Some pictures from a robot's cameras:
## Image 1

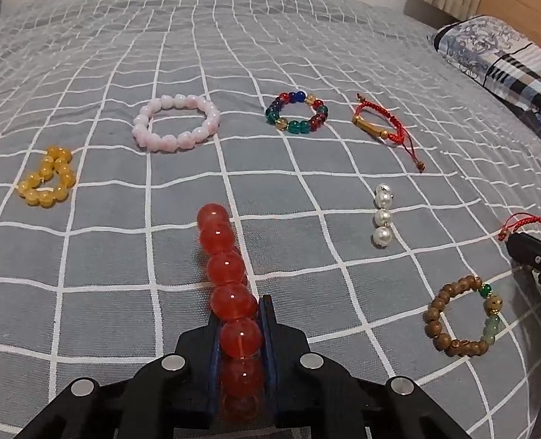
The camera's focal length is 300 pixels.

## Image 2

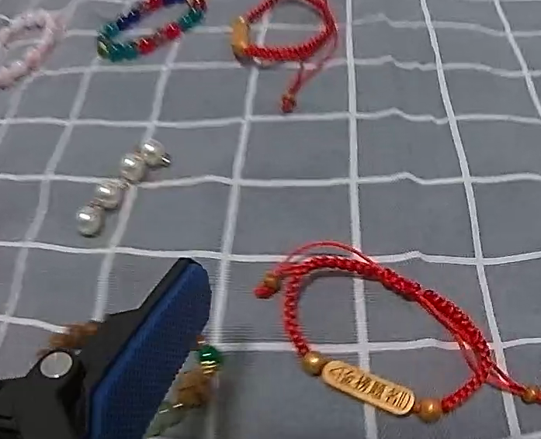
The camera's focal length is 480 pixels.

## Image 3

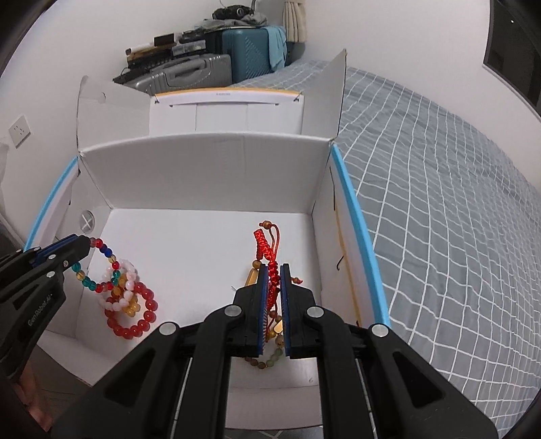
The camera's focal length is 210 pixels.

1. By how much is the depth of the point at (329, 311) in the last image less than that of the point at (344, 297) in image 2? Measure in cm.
8.8
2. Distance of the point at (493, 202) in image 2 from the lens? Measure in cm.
17.9
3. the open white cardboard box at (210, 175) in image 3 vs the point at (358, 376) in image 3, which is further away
open white cardboard box at (210, 175) in image 3
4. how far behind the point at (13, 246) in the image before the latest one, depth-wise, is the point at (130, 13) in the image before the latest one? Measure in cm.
7.4
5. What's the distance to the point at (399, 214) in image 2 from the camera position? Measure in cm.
18.2
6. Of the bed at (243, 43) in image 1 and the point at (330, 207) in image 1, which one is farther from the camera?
bed at (243, 43) in image 1
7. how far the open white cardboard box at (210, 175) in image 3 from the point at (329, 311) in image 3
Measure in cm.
20.6
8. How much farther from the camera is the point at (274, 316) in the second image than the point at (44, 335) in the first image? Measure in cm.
7.1
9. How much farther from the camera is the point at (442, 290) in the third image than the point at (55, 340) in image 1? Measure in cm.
12.7
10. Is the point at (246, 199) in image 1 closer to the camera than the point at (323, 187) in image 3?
Yes
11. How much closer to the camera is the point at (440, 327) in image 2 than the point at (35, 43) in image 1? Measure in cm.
25.4
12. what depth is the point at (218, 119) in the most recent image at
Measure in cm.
38.9
